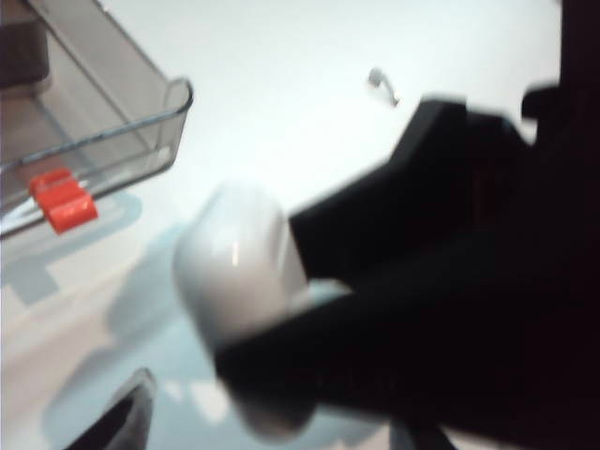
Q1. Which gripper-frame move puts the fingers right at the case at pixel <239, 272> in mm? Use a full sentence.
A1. The gripper-frame move from the fingertips to the case at pixel <239, 272> is 3mm to the left, 34mm up and 1mm back.

